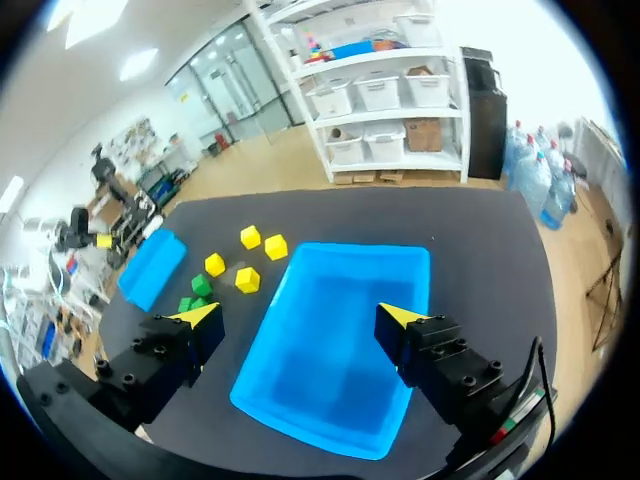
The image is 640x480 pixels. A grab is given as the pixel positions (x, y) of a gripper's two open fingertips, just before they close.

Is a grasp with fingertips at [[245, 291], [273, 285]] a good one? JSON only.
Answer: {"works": false, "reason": "finger_hits_object"}

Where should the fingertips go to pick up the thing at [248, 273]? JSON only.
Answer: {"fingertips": [[239, 297], [261, 269]]}

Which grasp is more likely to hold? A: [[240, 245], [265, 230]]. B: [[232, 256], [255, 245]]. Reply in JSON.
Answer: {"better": "A", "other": "slips"}

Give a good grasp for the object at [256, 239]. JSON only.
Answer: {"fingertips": [[242, 245], [265, 234]]}

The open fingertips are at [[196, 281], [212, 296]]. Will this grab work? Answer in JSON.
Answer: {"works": true}

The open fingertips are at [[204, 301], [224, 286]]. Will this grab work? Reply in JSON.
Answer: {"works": false, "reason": "misses"}

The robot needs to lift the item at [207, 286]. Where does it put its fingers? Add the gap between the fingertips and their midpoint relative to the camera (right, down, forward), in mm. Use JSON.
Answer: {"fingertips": [[192, 291], [218, 279]], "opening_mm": 78, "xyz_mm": [-215, 109, 396]}

